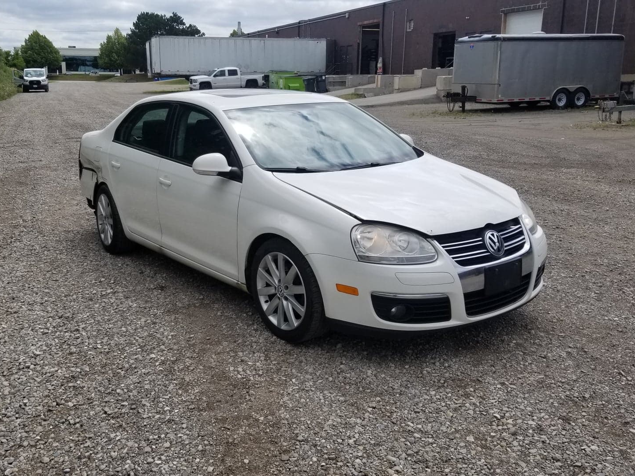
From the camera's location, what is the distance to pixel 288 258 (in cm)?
422

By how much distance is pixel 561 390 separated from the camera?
3865 millimetres

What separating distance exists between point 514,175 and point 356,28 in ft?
147

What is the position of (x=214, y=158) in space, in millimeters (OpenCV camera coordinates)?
(-719, -553, 4594)

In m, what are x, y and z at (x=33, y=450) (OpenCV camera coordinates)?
(-1.39, 1.04, 3.18)

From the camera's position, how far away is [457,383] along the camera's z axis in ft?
12.9

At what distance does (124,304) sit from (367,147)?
227cm

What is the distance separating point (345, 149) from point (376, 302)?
5.17 feet

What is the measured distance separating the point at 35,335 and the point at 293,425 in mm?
2130

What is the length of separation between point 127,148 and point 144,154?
0.38m

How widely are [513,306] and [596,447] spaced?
1.21 meters

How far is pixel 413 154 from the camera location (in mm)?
5450

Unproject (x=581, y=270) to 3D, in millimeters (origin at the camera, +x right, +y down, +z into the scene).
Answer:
(2349, 292, 6089)

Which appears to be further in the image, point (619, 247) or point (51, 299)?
point (619, 247)

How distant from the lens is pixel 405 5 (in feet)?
152

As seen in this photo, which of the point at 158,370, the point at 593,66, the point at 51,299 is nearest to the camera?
the point at 158,370

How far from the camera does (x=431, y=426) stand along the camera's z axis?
3.47 meters

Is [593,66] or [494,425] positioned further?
[593,66]

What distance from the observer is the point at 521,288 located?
4.41 metres

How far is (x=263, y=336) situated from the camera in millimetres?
4541

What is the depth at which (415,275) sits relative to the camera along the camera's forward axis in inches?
153

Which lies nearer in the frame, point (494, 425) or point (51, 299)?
point (494, 425)

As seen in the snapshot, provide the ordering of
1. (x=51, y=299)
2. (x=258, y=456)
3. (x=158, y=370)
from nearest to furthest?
(x=258, y=456), (x=158, y=370), (x=51, y=299)
